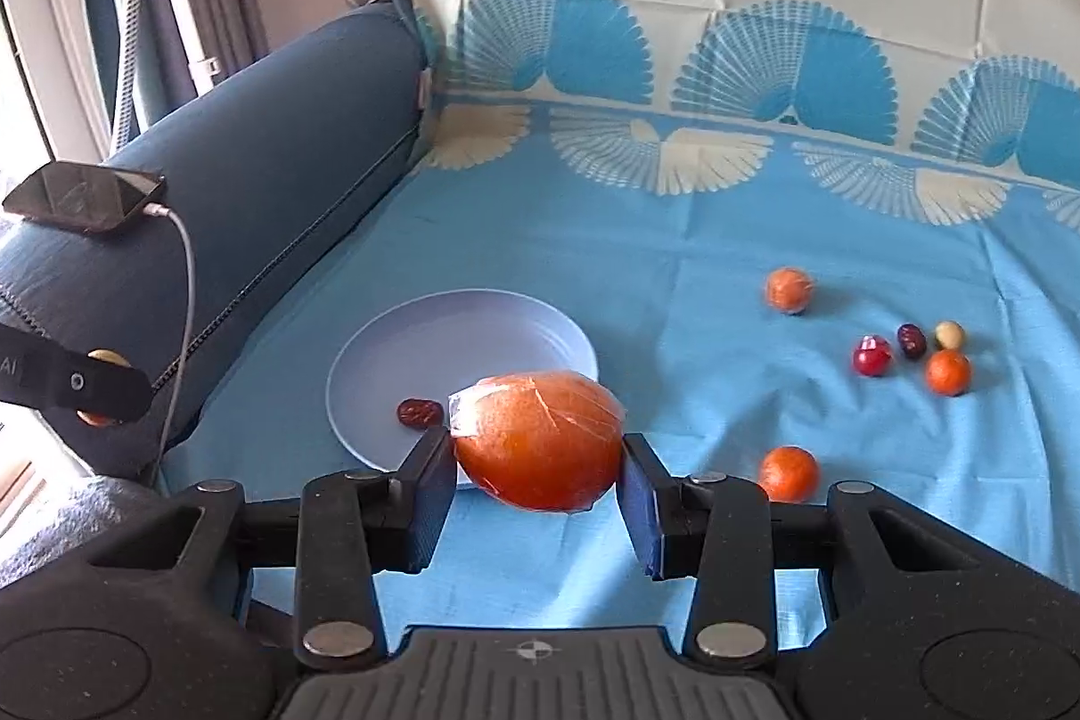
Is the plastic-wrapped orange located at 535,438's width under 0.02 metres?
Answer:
No
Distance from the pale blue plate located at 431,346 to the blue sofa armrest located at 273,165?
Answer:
About 0.231 metres
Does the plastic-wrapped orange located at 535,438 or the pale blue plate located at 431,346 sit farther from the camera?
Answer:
The pale blue plate
